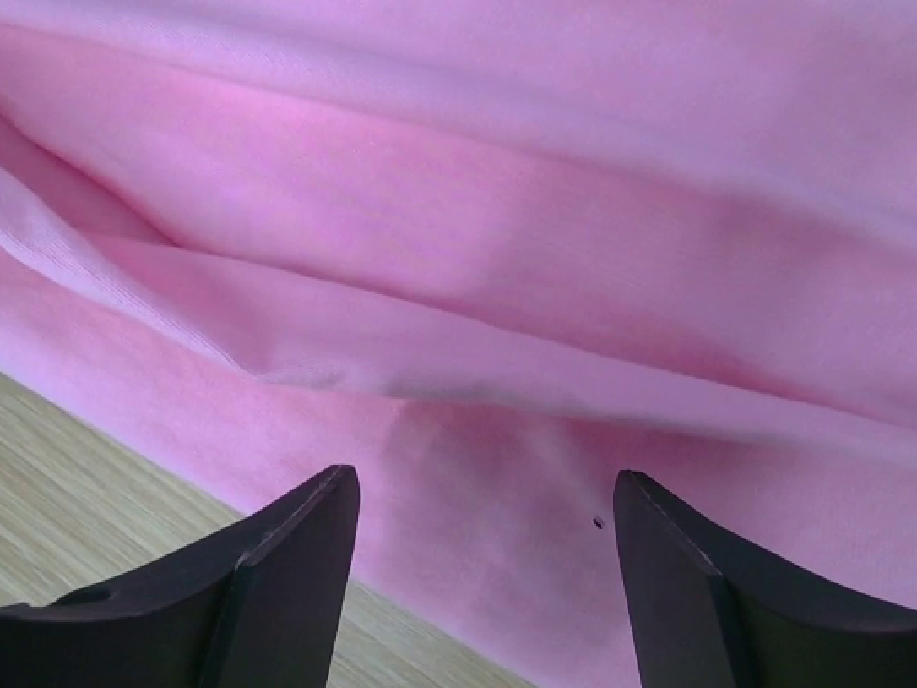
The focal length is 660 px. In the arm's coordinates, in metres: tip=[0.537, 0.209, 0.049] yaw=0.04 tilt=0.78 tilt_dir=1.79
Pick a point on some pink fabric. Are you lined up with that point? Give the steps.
Pink fabric: at (488, 254)
Where the gripper would land, going straight down: (500, 463)
Offset right in the image ≈ -0.003 m
Offset up in the image ≈ 0.054 m
Image right, in the arm's axes = (cos(yaw), sin(yaw)) = (cos(0.04), sin(0.04)) = (0.999, 0.040)
Image up, in the arm's axes = (-sin(yaw), cos(yaw)) = (-0.040, 0.999)
Move = offset right × image right + offset up × image up = -0.003 × (0.999, 0.040) + 0.054 × (-0.040, 0.999) = (-0.005, 0.054) m
Goal = tip + move = (0.537, 0.209) + (-0.005, 0.054) = (0.532, 0.263) m
Length of the move = √((-0.005)² + 0.054²) = 0.054 m
Lined up (within 0.02 m)? 0.054 ≥ 0.02, so no
